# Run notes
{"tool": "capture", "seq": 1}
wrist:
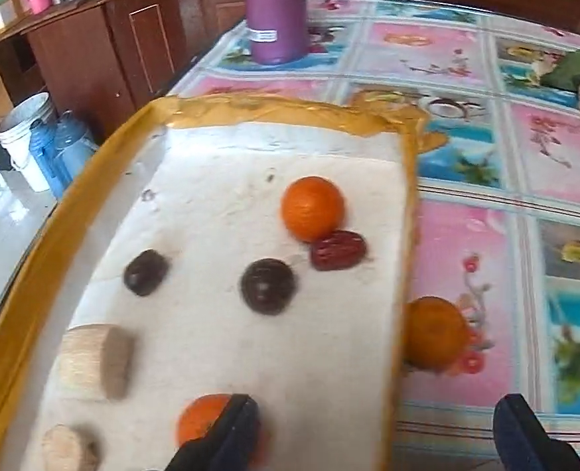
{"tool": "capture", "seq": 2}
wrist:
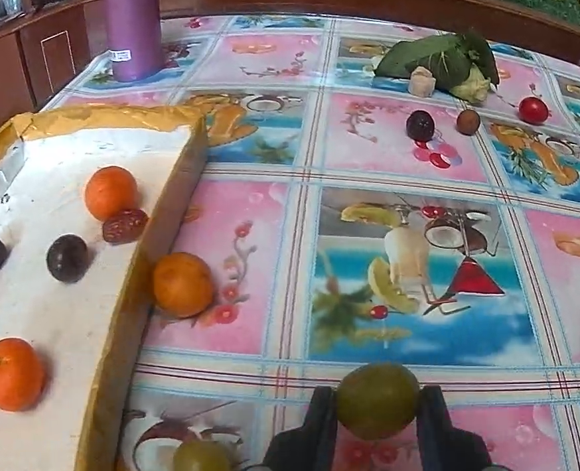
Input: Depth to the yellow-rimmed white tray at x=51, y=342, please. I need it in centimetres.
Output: 19.0 centimetres
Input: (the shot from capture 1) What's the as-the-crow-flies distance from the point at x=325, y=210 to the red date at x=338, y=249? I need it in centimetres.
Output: 2.1 centimetres
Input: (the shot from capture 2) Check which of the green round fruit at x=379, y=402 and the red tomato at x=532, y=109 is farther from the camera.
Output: the red tomato
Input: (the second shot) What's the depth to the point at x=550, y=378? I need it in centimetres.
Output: 16.9 centimetres
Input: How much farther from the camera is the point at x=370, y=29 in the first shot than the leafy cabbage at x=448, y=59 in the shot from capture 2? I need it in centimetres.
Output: 6.2 centimetres
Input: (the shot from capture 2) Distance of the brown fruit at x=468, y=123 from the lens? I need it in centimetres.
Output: 32.2 centimetres
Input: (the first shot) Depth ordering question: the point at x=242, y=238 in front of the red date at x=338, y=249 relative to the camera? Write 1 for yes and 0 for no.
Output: 0
